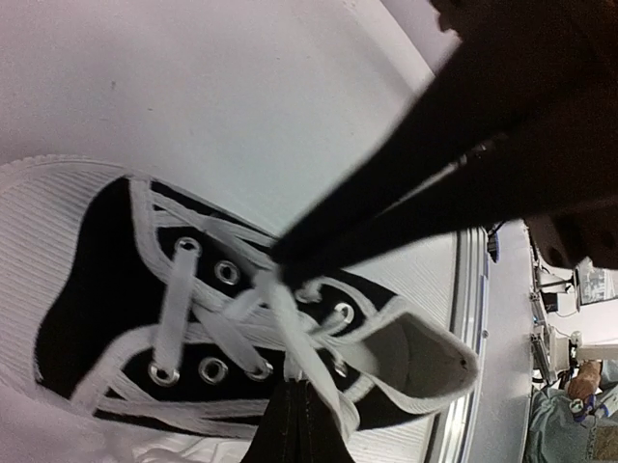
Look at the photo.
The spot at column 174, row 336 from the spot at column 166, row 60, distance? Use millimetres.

The spot at column 166, row 60 lies at a distance from the spot at column 174, row 336 of about 154 millimeters.

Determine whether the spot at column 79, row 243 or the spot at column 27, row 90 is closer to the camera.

Between the spot at column 27, row 90 and the spot at column 79, row 243, the nearer to the camera turns out to be the spot at column 79, row 243.

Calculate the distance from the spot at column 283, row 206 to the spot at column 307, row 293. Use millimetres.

The direct distance between the spot at column 283, row 206 and the spot at column 307, row 293 works out to 96 millimeters.

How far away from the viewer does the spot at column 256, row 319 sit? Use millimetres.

The camera is separated from the spot at column 256, row 319 by 103 millimeters.

